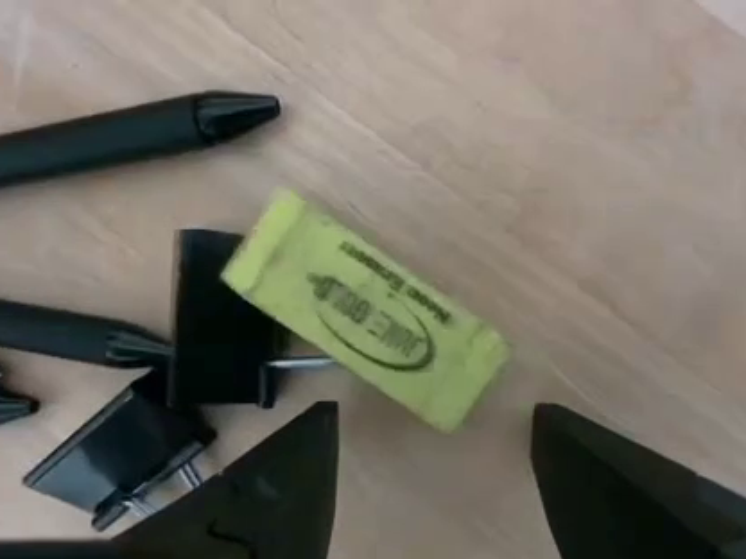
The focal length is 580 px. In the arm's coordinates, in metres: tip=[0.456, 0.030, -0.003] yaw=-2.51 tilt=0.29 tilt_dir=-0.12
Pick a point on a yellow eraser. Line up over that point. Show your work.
Yellow eraser: pixel (363, 335)
Spot straight below the gripper: (436, 423)
Gap right in the picture ≈ -0.013 m
Gap up in the picture ≈ 0.018 m
Picture right, in the arm's axes = (cos(yaw), sin(yaw)) = (cos(-2.51), sin(-2.51)) = (-0.807, -0.590)
Picture up, in the arm's axes = (-sin(yaw), cos(yaw)) = (0.590, -0.807)
Move = gap right * picture right + gap up * picture up = -0.013 * (-0.807, -0.590) + 0.018 * (0.590, -0.807) = (0.021, -0.007) m
Goal = tip + move = (0.456, 0.030) + (0.021, -0.007) = (0.477, 0.023) m
Length of the move = sqrt(0.021^2 + (-0.007)^2) = 0.022 m
Lined up before moving (within 0.02 m)? 0.022 >= 0.02, so no
